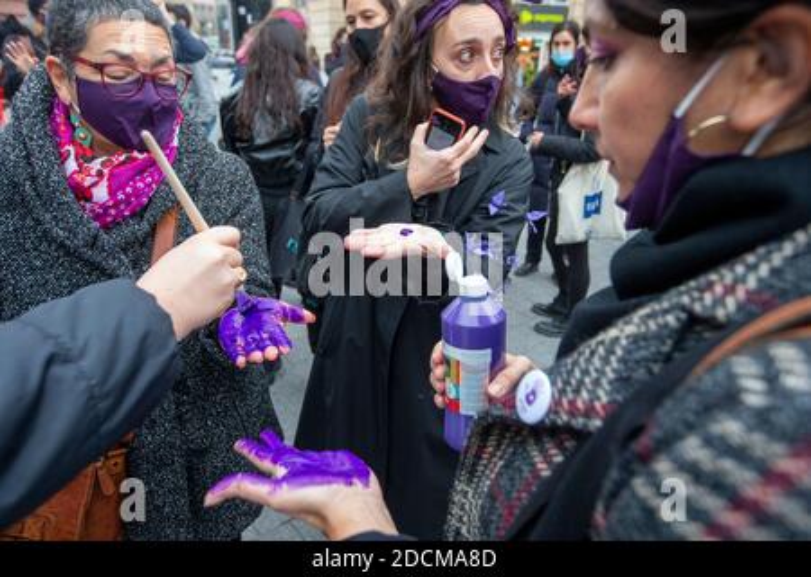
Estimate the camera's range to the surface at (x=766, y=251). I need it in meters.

Around 0.623 m

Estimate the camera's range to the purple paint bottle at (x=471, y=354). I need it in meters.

Around 0.873 m

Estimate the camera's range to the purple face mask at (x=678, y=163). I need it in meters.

Around 0.675 m

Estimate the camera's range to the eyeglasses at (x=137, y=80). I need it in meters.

Around 1.076 m

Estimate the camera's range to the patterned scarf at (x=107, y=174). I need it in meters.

Around 1.069 m

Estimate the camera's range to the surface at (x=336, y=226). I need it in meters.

Around 1.290 m

